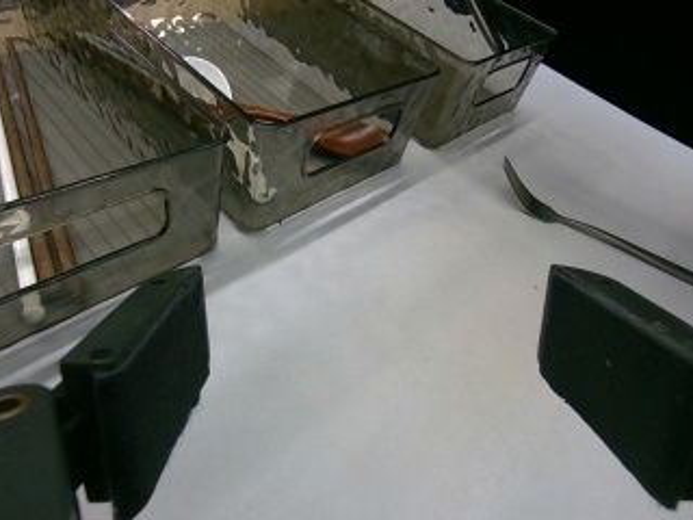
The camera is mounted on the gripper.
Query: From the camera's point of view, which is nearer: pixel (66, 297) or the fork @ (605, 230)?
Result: pixel (66, 297)
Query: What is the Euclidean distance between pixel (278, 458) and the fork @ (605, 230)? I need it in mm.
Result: 306 millimetres
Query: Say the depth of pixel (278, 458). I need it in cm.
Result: 19.8 centimetres
